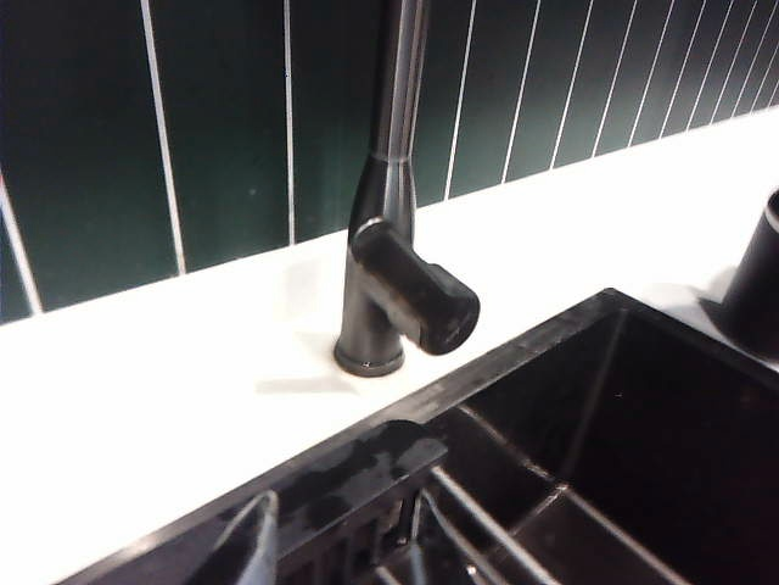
The off-center distance of the faucet from the gripper centerline is 16 mm to the right.
